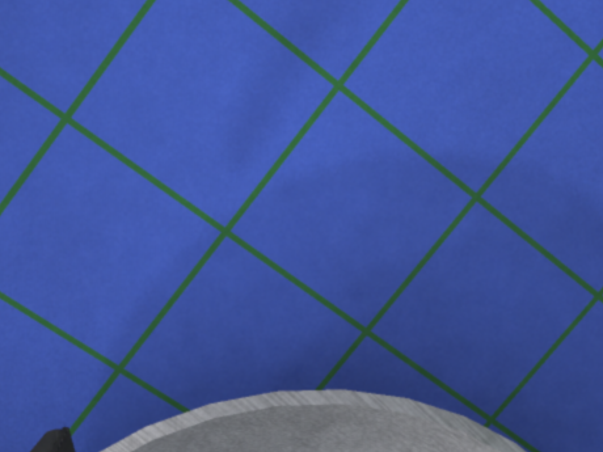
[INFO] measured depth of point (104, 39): 14.1 cm
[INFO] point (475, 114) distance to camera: 14.8 cm
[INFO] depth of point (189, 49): 14.2 cm
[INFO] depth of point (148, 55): 14.2 cm
